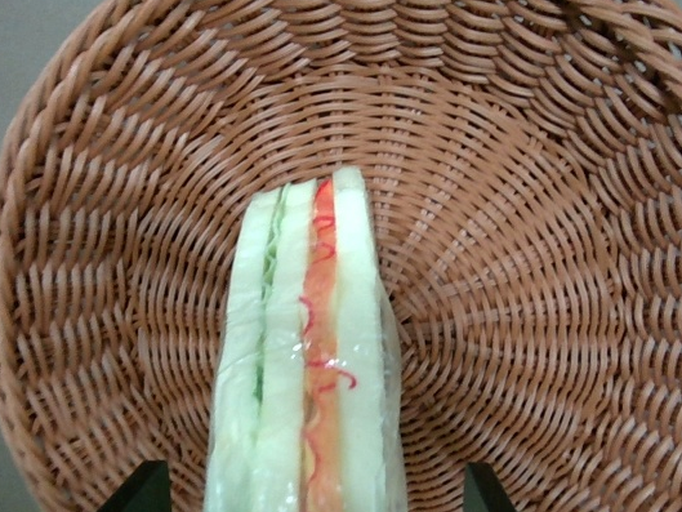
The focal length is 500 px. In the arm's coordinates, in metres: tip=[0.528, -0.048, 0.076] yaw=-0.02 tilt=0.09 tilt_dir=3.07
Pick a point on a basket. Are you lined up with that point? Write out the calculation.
Basket: at (558, 151)
Where the gripper would land: (320, 470)
Gap right in the picture ~ 0.089 m
Gap up in the picture ~ 0.108 m
Picture right, in the arm's axes = (cos(yaw), sin(yaw)) = (cos(-0.02), sin(-0.02)) = (1.000, -0.020)
Picture up, in the arm's axes = (-sin(yaw), cos(yaw)) = (0.020, 1.000)
Move = gap right * picture right + gap up * picture up = 0.089 * (1.000, -0.020) + 0.108 * (0.020, 1.000) = (0.091, 0.106) m
New position = tip + move = (0.528, -0.048) + (0.091, 0.106) = (0.619, 0.058) m
Distance to move = sqrt(0.091**2 + 0.106**2) = 0.140 m
Lined up (within 0.02 m)? 0.140 >= 0.02, so no
